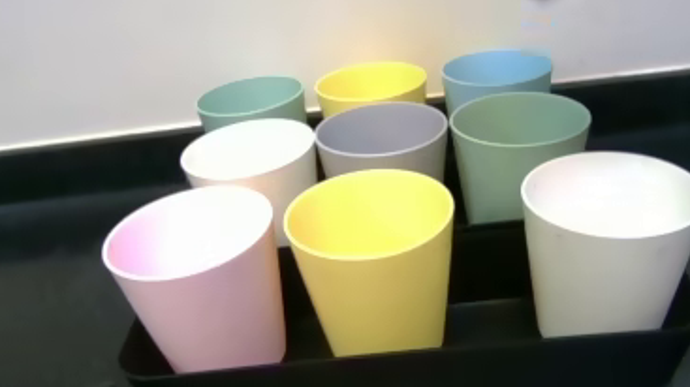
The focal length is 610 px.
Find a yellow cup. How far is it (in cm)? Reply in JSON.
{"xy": [369, 228], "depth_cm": 30.9}
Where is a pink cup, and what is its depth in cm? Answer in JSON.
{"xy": [188, 247], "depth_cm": 29.7}
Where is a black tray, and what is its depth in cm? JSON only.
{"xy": [495, 365], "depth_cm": 27.1}
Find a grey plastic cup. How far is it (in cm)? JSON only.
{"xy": [386, 134], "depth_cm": 37.8}
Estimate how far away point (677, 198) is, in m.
0.269
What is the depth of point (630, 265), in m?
0.247
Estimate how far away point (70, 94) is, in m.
0.475
